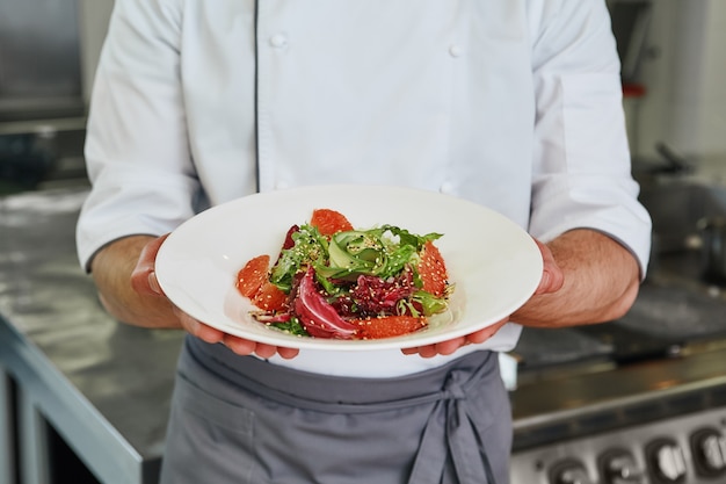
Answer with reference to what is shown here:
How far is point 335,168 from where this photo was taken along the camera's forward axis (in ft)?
3.87

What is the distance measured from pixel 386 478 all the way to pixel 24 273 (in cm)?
124

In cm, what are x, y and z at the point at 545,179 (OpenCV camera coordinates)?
(22, -8, 123)

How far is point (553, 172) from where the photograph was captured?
123cm

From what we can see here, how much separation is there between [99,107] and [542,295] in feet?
1.95

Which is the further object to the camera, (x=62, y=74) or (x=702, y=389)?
(x=62, y=74)

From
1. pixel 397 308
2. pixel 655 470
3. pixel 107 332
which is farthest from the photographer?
pixel 107 332

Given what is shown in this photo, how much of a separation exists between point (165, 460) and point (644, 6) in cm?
293

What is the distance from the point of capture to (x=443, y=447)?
1156 millimetres

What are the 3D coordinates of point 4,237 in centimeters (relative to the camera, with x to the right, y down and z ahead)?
(-84, -1, 236)

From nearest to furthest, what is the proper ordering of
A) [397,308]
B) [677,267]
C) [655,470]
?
[397,308] → [655,470] → [677,267]

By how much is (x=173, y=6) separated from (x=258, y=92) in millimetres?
145

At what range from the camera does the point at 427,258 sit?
3.17 ft

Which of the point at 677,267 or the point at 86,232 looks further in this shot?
the point at 677,267

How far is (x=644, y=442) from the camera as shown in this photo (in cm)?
144

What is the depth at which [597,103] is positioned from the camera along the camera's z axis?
47.5 inches

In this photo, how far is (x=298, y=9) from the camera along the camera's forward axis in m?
1.15

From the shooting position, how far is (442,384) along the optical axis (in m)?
1.18

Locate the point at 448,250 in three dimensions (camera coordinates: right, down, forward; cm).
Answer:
(9, 1, 101)

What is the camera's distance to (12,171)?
3.96m

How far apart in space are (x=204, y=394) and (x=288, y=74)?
0.38 m

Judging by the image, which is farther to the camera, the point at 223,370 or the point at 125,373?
the point at 125,373

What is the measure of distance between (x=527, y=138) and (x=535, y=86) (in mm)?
70
